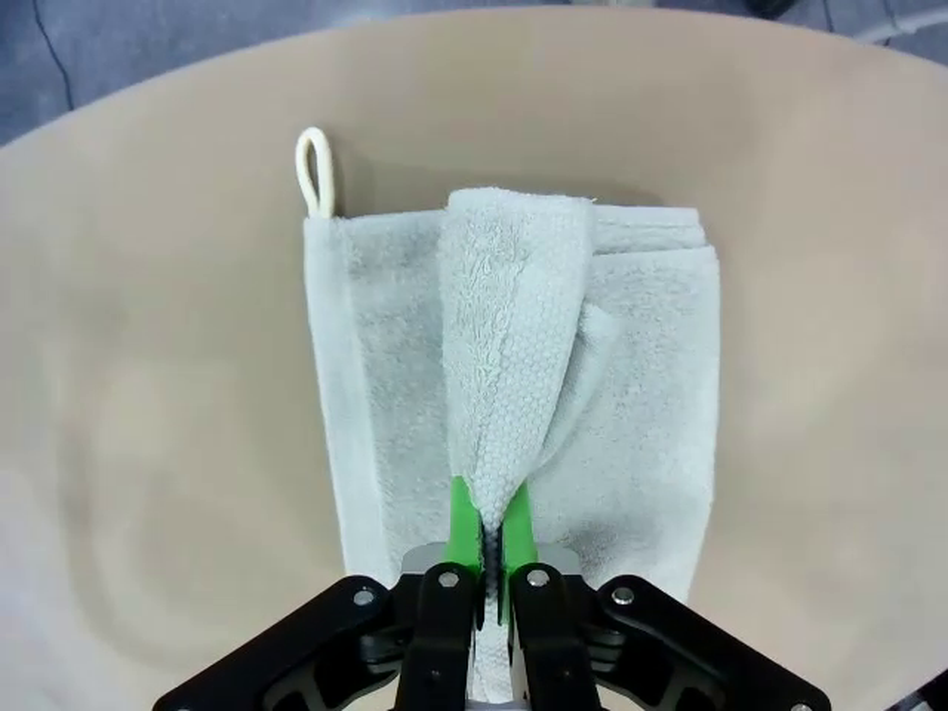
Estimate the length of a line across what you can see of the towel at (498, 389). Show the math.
Real span ≈ 16.2 cm
Edges: (318, 380), (716, 400)
Span in the image = sqrt((716 - 318)^2 + (400 - 380)^2) = 399 px
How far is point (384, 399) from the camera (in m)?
0.218
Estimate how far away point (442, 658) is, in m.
0.082
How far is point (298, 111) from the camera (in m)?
0.195
